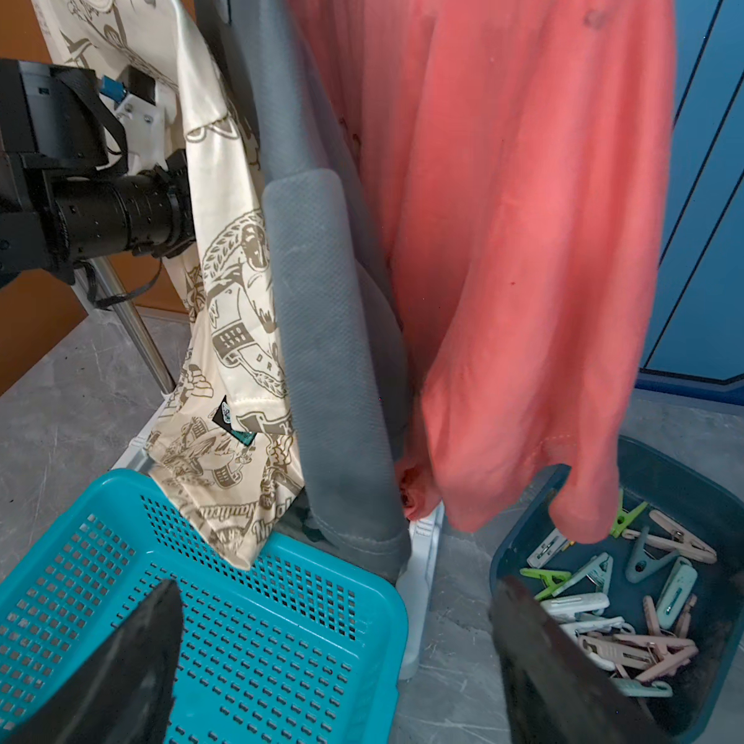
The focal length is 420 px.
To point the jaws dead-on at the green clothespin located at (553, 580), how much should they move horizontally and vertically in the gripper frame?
The gripper should go 217 millimetres to the right and 282 millimetres down.
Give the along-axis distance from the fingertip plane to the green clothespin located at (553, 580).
225 millimetres ahead.
